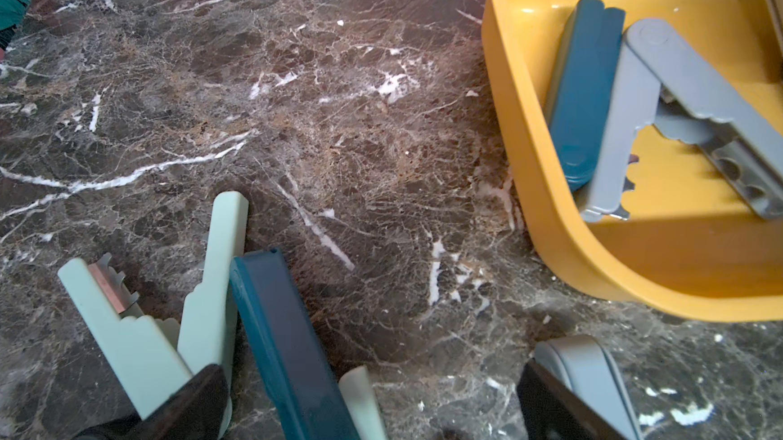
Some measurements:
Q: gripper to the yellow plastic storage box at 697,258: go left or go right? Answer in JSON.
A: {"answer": "right"}
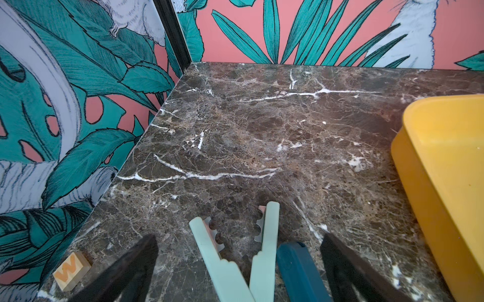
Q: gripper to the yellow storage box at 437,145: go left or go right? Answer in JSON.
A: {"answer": "right"}
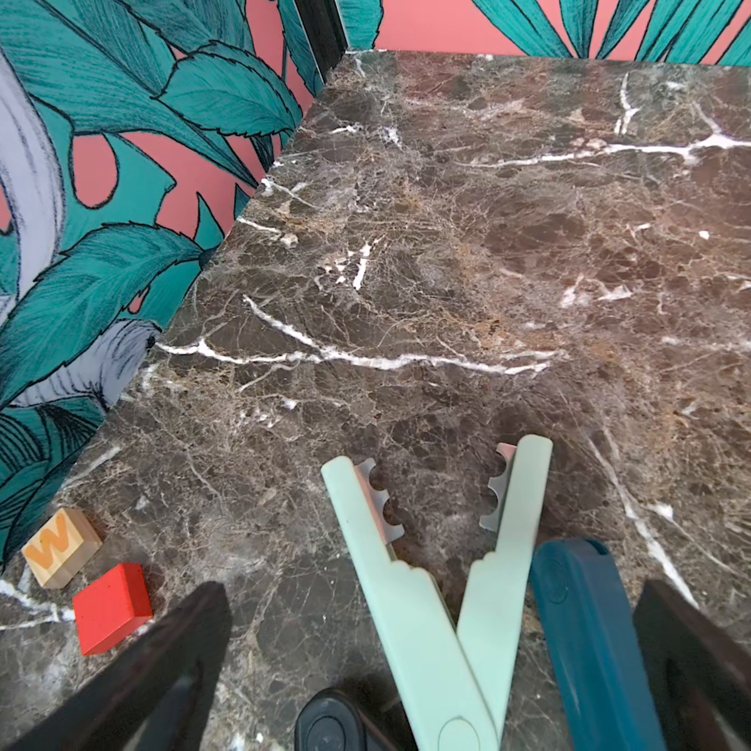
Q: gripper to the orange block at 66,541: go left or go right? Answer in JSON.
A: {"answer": "left"}
